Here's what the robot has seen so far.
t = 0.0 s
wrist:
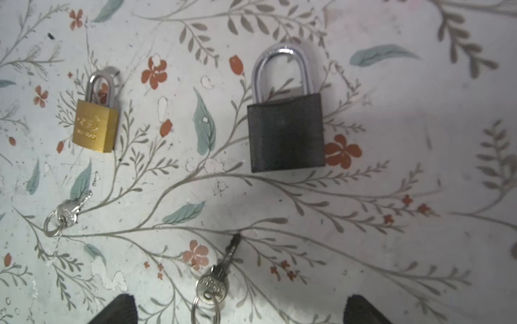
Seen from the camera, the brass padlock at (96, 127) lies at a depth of 129 millimeters.
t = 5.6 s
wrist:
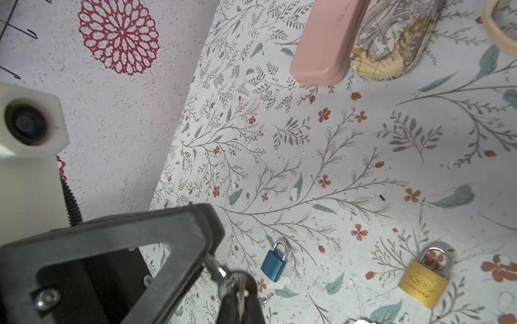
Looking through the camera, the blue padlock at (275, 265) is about 275 millimeters away.
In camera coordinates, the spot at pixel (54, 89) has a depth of 469 millimeters.
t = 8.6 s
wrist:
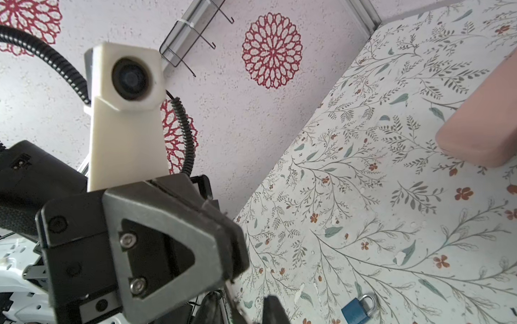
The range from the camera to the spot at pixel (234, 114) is 662 millimeters.
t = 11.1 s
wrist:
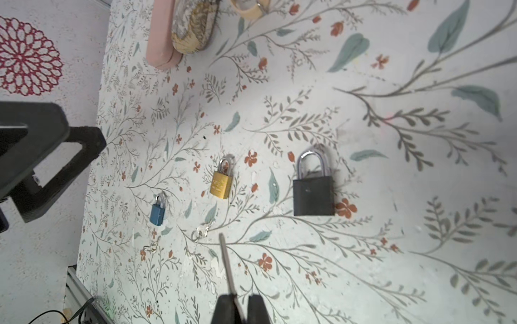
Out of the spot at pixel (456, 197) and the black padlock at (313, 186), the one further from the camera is the black padlock at (313, 186).
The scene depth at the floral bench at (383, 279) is 163 millimeters.
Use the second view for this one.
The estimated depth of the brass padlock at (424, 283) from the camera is 187 millimeters.
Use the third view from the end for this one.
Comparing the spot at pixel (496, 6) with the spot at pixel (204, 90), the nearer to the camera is the spot at pixel (496, 6).
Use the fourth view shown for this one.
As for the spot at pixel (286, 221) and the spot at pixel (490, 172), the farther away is the spot at pixel (286, 221).
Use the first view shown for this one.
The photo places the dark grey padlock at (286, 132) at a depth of 102 millimeters.
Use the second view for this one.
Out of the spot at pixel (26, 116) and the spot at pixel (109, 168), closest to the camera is the spot at pixel (26, 116).
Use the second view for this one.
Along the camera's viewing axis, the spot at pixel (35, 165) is 118 millimeters out.
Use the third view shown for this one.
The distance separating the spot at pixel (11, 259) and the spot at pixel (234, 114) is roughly 517 millimeters.
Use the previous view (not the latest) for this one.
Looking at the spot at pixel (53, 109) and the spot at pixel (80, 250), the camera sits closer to the spot at pixel (80, 250).
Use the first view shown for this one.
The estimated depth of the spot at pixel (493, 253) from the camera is 95 millimeters.
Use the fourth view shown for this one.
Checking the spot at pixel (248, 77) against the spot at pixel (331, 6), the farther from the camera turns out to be the spot at pixel (248, 77).
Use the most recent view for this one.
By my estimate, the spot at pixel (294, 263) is 203 millimeters from the camera.
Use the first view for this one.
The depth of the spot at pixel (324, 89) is 109 millimeters.
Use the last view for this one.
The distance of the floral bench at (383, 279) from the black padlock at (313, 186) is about 73 millimeters.
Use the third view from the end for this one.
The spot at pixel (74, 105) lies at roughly 495 millimeters from the camera.
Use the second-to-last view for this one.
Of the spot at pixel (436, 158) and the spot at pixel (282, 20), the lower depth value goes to the spot at pixel (436, 158).
